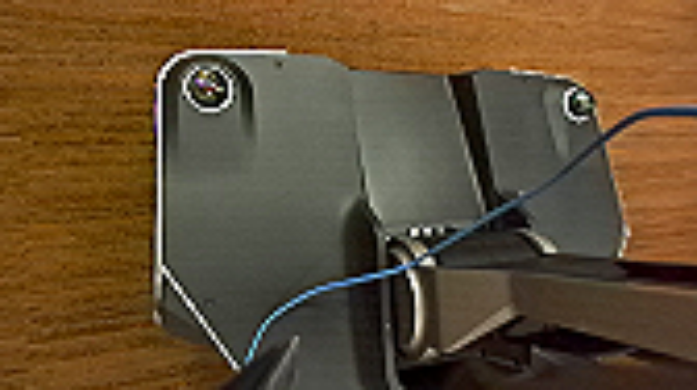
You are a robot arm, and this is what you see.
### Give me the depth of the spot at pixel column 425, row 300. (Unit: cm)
36 cm

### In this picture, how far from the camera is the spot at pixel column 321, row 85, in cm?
48 cm

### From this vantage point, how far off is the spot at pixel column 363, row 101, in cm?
54 cm

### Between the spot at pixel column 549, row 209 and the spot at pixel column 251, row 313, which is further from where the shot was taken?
the spot at pixel column 549, row 209

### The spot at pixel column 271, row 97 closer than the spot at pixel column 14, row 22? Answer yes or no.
yes

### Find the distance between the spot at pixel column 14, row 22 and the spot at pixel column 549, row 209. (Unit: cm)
83 cm

